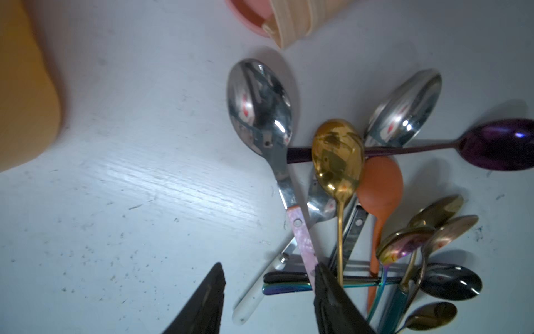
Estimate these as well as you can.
Input: Would you need to slide right to line up with the gold spoon at pixel (336, 145)? Return a boolean.
Output: true
Input: From the tips of the fingers, how far forward along the approach axis is the gold spoon at pixel (336, 145)?
Output: approx. 0.060 m
Input: Find how much the gold spoon at pixel (336, 145) is above or below the end effector axis, per the wrist camera.
Output: up: 0.042 m
